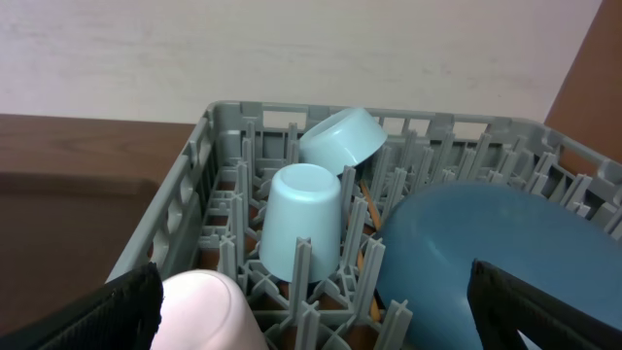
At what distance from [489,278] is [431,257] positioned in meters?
0.13

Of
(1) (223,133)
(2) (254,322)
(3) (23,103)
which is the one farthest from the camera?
(3) (23,103)

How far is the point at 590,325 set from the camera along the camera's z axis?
0.06 metres

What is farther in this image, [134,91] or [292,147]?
[134,91]

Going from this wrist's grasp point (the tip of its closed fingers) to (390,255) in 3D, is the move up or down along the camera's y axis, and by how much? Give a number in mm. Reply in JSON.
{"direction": "down", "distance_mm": 26}

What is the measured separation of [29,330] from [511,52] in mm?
709

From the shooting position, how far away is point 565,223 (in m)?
0.25

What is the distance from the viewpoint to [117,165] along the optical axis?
0.45 meters

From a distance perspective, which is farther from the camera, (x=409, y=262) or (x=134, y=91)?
(x=134, y=91)

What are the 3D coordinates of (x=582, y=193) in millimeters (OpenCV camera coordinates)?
(343, 26, 390)

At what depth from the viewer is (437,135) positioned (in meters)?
0.48

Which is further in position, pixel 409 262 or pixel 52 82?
pixel 52 82

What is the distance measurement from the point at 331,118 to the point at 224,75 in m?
0.26

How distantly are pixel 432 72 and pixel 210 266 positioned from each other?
50.9 cm

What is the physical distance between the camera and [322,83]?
579mm

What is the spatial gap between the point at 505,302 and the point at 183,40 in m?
0.58

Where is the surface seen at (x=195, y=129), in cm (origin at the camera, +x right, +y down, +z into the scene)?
(-12.4, -4.8, 34.6)

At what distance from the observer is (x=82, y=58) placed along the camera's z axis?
0.54m

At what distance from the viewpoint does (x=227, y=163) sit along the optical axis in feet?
1.48

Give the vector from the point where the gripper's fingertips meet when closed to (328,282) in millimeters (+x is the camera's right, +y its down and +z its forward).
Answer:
(19, 61, 184)

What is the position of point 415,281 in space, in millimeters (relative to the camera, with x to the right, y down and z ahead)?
(71, 71, 208)

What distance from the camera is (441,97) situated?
60.6 cm

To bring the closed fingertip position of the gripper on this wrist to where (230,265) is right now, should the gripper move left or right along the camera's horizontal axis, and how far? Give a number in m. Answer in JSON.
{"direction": "left", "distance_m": 0.056}

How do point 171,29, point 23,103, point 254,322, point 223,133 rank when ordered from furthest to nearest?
point 23,103 → point 171,29 → point 223,133 → point 254,322

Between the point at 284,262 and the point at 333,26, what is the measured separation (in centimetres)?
42.4

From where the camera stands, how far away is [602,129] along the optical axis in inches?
20.71

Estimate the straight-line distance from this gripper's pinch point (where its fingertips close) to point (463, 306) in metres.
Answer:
0.13
